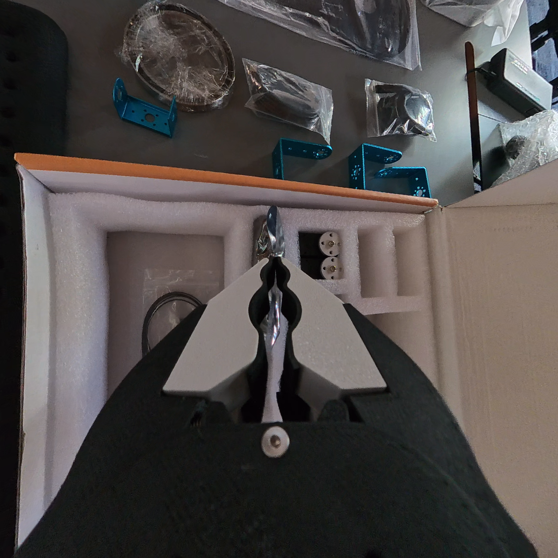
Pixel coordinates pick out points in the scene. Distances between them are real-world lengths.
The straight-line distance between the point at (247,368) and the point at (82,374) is 12.3 cm.
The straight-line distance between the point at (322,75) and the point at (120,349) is 35.8 cm.
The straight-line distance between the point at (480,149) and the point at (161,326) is 50.6 cm.
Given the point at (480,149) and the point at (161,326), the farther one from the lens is the point at (480,149).
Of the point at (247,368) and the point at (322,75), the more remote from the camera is the point at (322,75).
